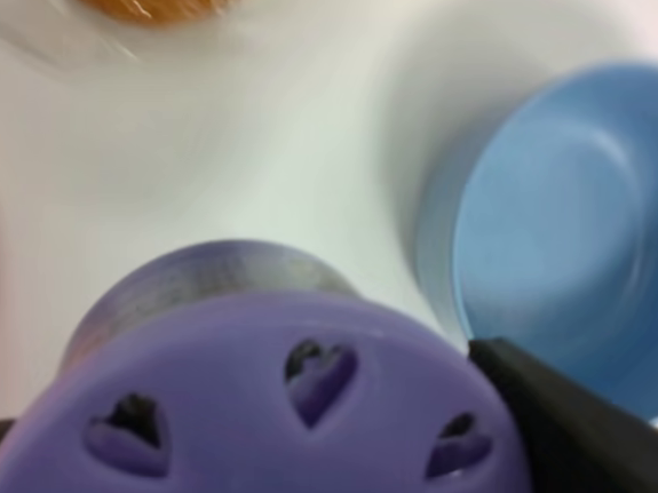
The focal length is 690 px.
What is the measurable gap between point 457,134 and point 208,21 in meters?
0.10

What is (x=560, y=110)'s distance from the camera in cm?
25.5

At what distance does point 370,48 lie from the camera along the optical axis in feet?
0.80

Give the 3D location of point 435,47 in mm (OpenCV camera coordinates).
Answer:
(38, -71, 247)

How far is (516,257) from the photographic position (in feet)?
0.86

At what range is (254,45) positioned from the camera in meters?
0.24

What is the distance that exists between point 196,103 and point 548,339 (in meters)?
0.16

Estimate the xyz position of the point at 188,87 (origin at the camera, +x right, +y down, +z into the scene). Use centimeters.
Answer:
(-4.8, -5.4, 23.3)

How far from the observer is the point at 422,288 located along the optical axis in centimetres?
25.4

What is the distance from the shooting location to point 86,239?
0.23m

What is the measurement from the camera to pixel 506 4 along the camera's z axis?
252 mm

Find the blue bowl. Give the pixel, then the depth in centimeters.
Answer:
(567, 275), 26.5 centimeters

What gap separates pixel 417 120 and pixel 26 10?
13.5 centimetres

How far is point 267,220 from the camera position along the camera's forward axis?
0.796 ft

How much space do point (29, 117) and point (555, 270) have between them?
0.642ft
